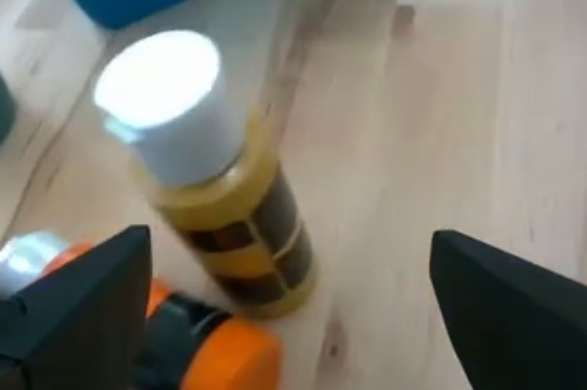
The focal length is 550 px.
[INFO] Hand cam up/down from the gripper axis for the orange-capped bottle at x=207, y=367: Down.
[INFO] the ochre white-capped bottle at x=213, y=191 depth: 4.7in.
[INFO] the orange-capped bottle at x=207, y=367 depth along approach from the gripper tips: 0.7in.
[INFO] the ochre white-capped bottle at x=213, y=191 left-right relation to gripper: Left.
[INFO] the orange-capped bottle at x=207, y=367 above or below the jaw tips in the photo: Below.
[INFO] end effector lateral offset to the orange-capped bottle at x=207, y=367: 0.8in to the left.
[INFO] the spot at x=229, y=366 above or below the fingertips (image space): Below.
